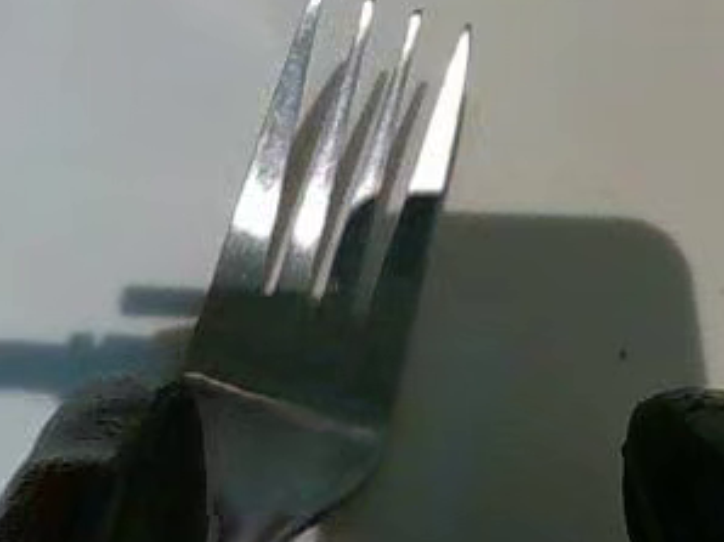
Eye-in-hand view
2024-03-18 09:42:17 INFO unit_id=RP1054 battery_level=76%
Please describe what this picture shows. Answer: The picture shows a close-up of a shiny metal fork with four tines above a pale surface, with shadows falling across the scene and dark gripper fingers at the lower edges.
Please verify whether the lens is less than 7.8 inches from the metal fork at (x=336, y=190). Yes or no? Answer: Yes
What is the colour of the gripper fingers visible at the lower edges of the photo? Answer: The gripper fingers are black.
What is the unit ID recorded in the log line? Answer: The unit ID recorded in the log line is RP1054.
